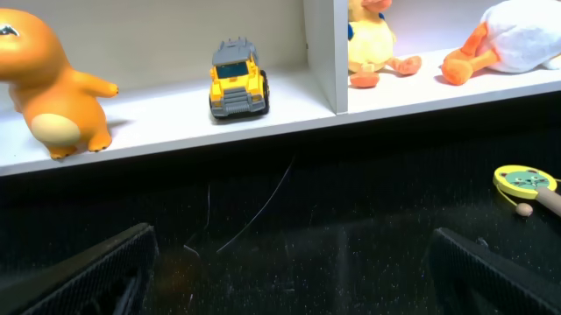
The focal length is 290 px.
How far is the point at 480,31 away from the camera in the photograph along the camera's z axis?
31.1 centimetres

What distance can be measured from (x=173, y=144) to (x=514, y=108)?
516mm

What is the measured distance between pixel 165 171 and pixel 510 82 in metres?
0.443

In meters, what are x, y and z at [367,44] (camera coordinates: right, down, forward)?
(0.113, -0.138, 0.341)

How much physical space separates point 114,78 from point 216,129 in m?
0.268

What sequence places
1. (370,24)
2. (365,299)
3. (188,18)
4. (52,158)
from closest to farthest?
(365,299) < (52,158) < (370,24) < (188,18)

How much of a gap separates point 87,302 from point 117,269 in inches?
0.57

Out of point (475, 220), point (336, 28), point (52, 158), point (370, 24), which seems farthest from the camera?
point (370, 24)

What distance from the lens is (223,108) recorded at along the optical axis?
0.297m

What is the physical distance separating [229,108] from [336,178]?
161 millimetres

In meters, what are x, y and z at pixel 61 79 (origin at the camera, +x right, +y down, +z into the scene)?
(-0.200, -0.074, 0.264)

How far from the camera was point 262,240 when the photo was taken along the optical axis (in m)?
0.294

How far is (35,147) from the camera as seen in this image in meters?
0.329

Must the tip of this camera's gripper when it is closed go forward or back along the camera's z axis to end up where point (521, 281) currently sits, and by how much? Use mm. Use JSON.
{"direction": "back", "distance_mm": 38}

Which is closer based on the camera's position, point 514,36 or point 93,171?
point 514,36

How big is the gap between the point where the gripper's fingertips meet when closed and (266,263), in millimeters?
185

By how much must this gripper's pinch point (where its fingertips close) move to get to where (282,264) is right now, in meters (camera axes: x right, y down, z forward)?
(0.008, 0.064, 0.170)

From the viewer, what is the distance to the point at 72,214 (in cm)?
36.9

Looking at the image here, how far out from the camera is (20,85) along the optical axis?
9.89 inches

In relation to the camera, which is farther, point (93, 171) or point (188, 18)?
point (93, 171)

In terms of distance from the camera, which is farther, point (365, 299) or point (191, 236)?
point (191, 236)

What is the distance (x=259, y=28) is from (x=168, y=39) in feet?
0.460

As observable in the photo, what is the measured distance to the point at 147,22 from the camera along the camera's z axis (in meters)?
0.416

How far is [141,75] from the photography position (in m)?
0.459

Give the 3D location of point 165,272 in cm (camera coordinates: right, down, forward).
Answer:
(-10.6, 11.2, 27.5)

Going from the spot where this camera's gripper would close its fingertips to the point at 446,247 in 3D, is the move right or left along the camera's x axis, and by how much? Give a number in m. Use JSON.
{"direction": "right", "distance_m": 0.048}

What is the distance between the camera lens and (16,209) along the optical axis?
39.3 centimetres
